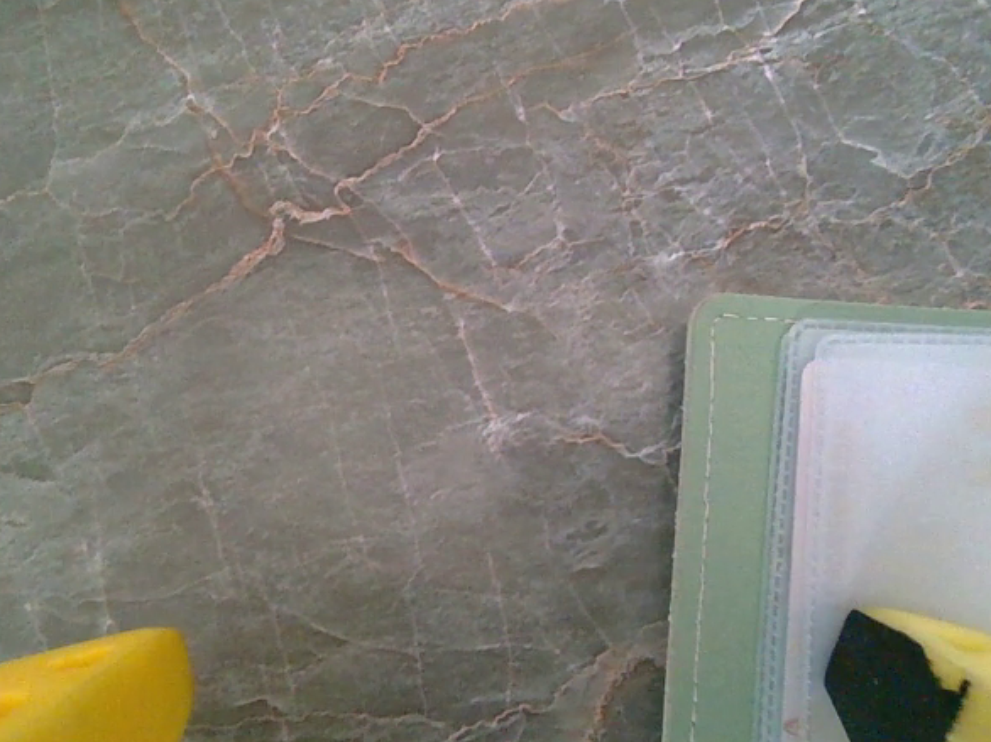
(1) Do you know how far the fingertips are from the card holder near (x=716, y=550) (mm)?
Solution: 35
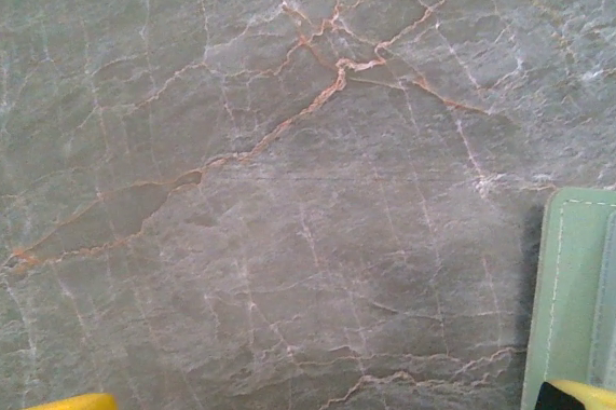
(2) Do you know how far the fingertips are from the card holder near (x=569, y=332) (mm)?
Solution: 64
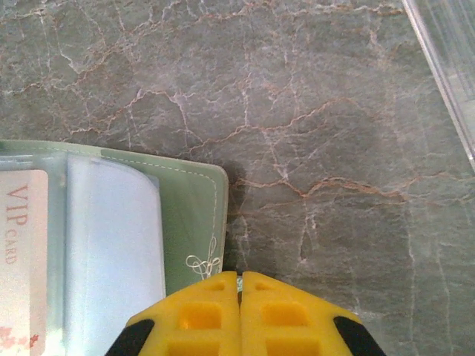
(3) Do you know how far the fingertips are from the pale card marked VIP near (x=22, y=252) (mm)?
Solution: 86
